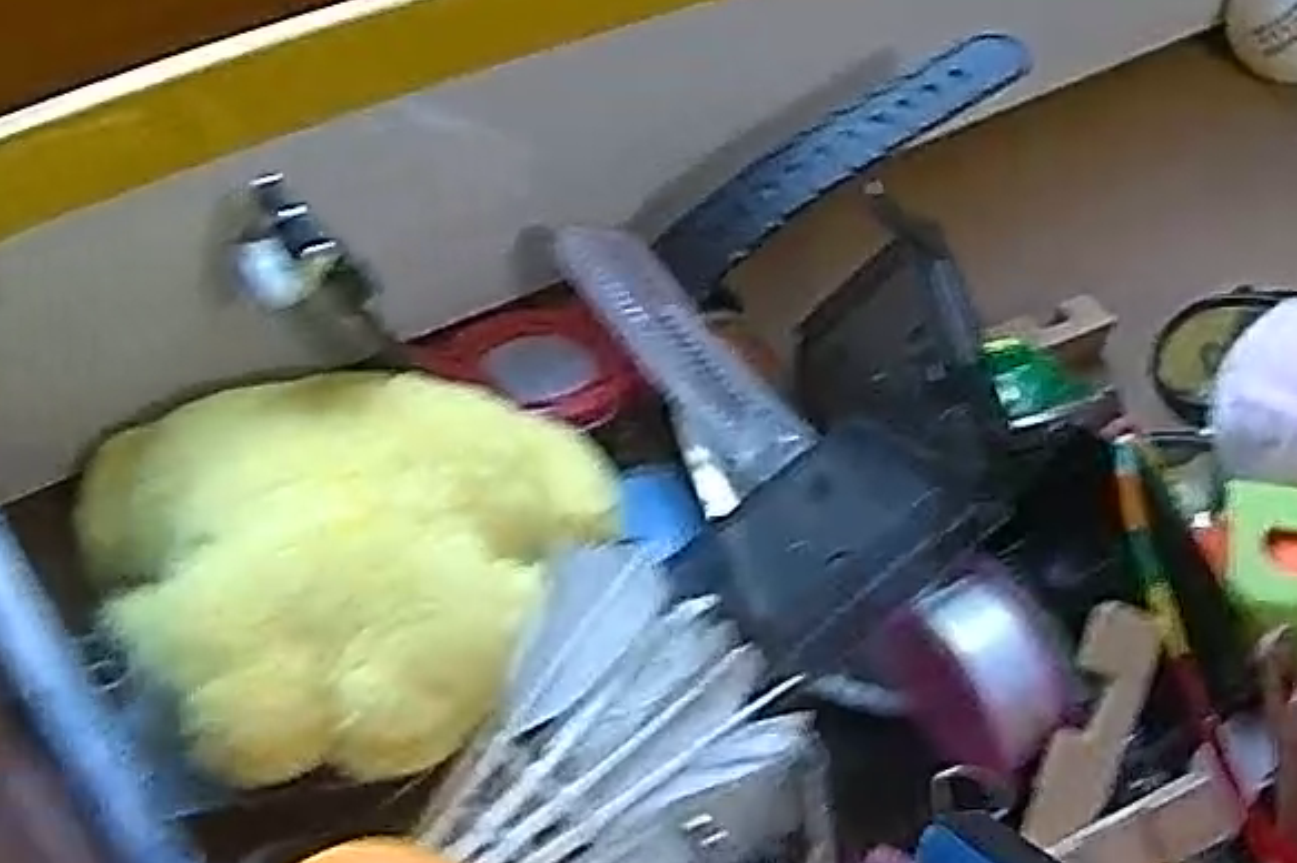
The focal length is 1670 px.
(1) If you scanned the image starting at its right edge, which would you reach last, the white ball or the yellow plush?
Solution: The yellow plush.
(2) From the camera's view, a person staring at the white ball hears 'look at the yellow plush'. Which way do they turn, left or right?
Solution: Left.
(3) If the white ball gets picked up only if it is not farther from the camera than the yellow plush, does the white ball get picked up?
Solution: No.
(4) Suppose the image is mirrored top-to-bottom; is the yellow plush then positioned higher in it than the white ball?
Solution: Yes.
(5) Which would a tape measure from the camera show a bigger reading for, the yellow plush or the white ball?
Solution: The white ball.
